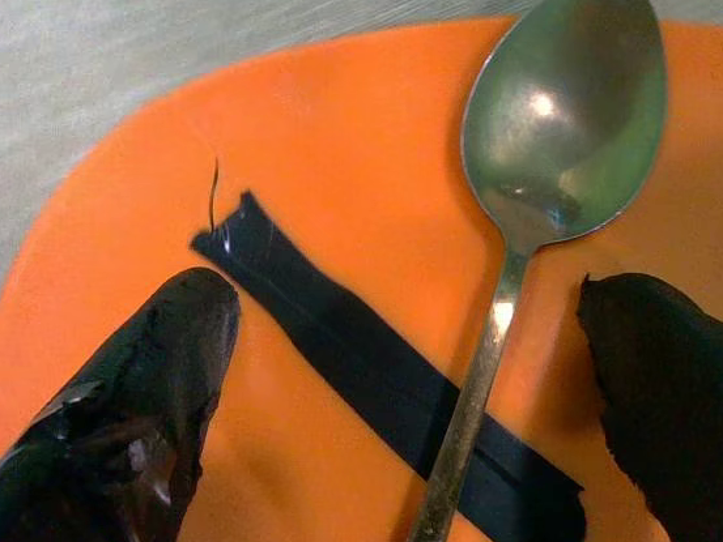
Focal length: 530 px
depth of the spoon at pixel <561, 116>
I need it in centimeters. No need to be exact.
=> About 10 centimeters.
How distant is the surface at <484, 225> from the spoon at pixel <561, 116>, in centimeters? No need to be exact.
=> About 3 centimeters.
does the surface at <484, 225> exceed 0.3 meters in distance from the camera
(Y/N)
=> N
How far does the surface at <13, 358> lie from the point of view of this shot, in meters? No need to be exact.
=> 0.11 meters or so.
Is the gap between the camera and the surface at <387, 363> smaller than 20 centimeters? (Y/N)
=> Y
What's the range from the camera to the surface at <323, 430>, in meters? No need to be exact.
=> It's 0.10 meters away.
